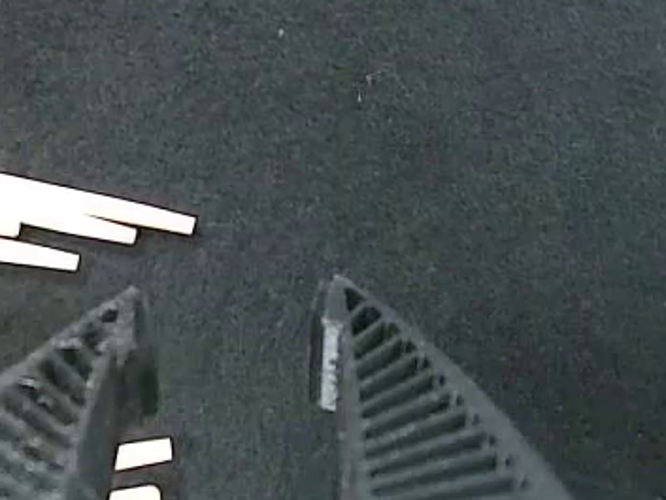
As far as I can tell, the surface at (200, 57) is 9 inches from the camera.
Between the surface at (357, 278) and the surface at (470, 12), the lens is nearest to the surface at (357, 278).
The distance between the camera and the surface at (566, 257) comes out to 9 inches.
